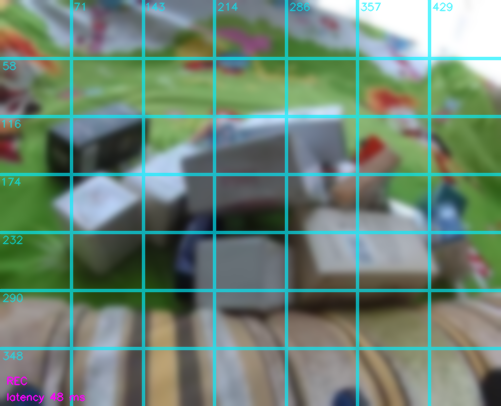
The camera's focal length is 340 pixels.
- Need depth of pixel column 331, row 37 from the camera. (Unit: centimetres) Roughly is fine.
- around 63cm
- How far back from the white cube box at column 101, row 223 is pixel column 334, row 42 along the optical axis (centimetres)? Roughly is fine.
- around 46cm
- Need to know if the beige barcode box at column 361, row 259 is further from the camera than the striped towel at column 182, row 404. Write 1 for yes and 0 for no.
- 1
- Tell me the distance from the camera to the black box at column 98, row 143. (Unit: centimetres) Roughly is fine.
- around 24cm
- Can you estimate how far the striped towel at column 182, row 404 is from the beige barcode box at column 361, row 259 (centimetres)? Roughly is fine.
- around 13cm
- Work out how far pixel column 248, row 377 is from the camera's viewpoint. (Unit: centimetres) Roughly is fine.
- around 10cm
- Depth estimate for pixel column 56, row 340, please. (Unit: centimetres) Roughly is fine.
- around 10cm
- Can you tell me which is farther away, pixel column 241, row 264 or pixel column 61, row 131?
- pixel column 61, row 131
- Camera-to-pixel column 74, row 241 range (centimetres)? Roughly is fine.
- around 18cm
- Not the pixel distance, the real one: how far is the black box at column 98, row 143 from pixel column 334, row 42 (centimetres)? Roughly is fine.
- around 56cm
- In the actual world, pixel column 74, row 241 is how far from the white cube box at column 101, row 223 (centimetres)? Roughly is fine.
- around 3cm
